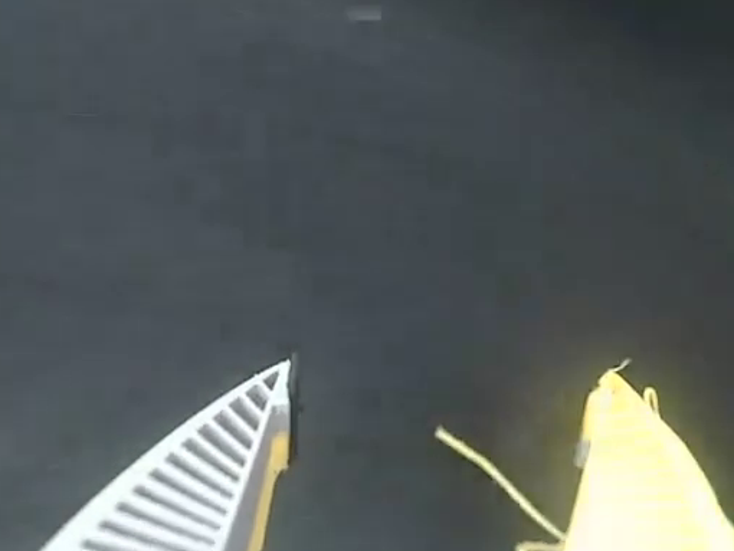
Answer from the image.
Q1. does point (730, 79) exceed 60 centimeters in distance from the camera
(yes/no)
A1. no

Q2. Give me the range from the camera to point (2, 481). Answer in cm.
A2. It's roughly 20.4 centimeters from the lens.

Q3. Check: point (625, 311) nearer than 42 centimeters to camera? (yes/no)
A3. yes

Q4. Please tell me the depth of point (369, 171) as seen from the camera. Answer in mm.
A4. Somewhere near 240 millimeters.

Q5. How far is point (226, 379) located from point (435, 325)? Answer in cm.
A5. My estimate is 7.3 centimeters.

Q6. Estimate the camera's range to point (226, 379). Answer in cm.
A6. Maybe 21.6 centimeters.

